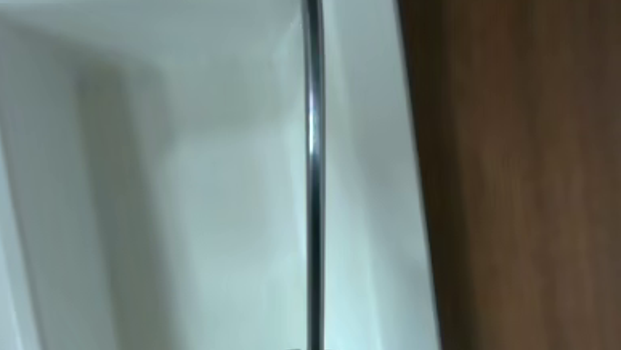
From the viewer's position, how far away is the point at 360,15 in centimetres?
16.1

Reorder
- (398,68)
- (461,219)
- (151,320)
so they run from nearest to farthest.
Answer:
(398,68) → (151,320) → (461,219)

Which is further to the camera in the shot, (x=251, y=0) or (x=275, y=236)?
(x=275, y=236)

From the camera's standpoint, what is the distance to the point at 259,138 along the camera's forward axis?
203 millimetres

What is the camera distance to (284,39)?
195mm

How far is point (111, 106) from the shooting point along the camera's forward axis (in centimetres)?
18.9

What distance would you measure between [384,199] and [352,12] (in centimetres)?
5.9

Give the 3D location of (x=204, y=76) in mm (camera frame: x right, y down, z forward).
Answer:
(-39, -37, 196)

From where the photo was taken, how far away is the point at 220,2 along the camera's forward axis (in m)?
0.165

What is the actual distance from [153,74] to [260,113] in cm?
4.2

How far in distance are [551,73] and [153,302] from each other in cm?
19.6

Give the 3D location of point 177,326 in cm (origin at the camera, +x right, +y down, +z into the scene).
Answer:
(-5.0, 5.7, 19.5)

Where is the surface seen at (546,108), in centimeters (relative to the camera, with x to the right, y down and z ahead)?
(10.6, -3.0, 23.3)

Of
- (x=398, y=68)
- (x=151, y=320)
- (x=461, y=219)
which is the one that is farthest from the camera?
(x=461, y=219)

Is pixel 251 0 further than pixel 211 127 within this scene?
No

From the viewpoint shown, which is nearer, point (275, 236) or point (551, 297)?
point (275, 236)

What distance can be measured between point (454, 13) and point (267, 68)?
0.086m

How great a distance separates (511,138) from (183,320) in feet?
0.515

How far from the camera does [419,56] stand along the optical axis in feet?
0.721

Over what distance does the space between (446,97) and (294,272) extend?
0.320 feet

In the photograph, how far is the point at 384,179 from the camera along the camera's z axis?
0.531ft

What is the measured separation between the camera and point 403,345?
163 mm

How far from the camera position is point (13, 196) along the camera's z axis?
5.88 inches
